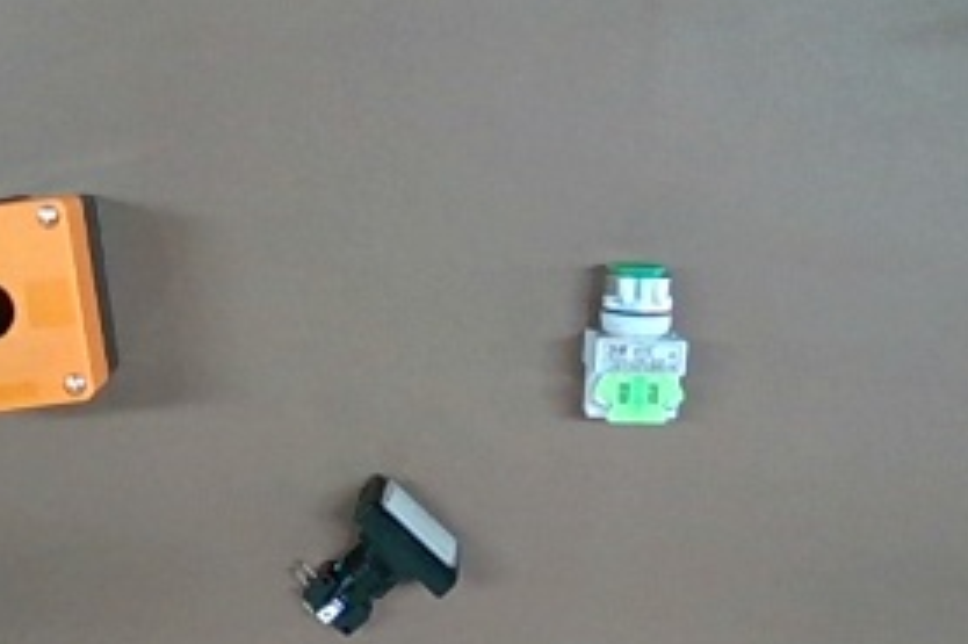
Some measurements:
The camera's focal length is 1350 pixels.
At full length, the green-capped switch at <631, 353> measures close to 64 mm.
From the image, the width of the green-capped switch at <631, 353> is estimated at 39 mm.
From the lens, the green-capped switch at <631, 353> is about 542 mm away.
